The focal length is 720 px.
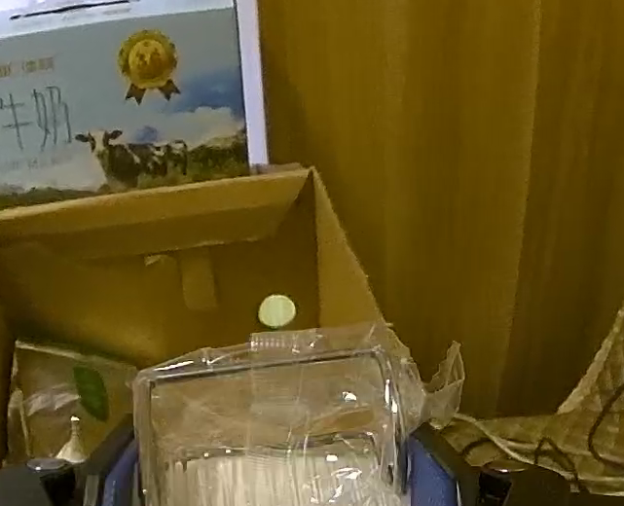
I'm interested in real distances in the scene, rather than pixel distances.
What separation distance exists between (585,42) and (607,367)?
38.9cm

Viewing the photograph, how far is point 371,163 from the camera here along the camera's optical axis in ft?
2.560

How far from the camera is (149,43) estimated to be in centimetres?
53.7

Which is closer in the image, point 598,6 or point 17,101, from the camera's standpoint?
point 17,101

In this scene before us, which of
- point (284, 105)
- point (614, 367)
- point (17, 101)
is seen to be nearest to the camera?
point (17, 101)

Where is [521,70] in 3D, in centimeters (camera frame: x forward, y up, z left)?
(75.7, 19.8, -22.9)

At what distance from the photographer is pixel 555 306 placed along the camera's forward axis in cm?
93.5

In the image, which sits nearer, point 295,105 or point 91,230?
point 91,230

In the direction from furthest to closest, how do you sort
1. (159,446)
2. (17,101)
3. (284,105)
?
(284,105) → (17,101) → (159,446)

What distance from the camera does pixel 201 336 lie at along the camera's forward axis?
0.472m

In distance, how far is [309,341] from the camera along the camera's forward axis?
140mm

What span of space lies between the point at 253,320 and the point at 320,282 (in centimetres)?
5.2

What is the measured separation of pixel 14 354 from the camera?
0.429 meters

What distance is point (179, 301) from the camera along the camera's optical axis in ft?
1.493

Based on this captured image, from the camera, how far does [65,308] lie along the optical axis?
44.5 centimetres

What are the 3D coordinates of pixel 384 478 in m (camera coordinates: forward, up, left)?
(0.128, -0.041, -0.013)

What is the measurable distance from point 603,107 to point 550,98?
0.075m

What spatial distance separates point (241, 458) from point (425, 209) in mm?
711

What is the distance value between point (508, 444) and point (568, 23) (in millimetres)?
479

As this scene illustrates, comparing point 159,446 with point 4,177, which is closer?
point 159,446

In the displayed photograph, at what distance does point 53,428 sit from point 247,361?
0.265 m

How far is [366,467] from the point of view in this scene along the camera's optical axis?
13.0cm

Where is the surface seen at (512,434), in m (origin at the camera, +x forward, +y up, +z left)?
(0.834, -0.216, -0.241)
